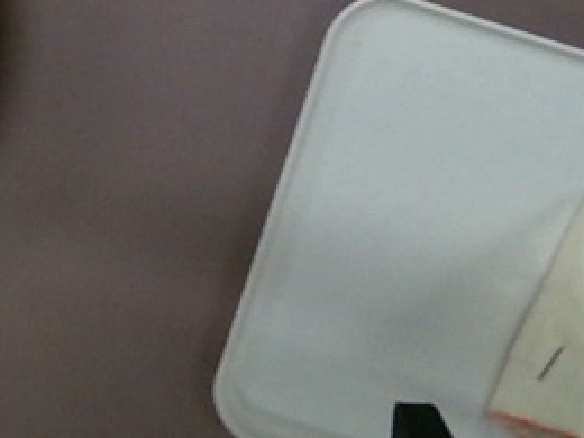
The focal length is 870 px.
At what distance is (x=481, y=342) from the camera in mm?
499

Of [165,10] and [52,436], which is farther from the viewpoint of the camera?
[52,436]

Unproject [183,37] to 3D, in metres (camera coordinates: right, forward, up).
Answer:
(-0.060, 0.473, 0.101)

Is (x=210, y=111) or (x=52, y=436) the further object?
(x=52, y=436)

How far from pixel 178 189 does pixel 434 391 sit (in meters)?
0.18

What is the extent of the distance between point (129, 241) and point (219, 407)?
0.355ft

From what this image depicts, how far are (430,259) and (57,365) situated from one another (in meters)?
0.22

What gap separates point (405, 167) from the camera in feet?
1.58

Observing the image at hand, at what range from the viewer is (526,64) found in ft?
1.54

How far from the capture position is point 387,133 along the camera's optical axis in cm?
47.8

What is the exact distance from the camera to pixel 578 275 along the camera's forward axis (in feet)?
1.60

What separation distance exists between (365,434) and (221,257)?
0.422 ft

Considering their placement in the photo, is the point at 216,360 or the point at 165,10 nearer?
the point at 165,10

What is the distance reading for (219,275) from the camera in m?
0.50

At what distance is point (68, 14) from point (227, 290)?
0.18m

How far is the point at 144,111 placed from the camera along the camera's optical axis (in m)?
0.48

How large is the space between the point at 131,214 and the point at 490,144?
0.20m

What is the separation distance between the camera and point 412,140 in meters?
0.48

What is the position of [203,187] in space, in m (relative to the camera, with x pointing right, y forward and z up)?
(-0.050, 0.488, 0.018)

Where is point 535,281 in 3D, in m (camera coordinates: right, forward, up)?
(0.131, 0.491, -0.033)

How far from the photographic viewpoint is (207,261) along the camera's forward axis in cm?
49.7
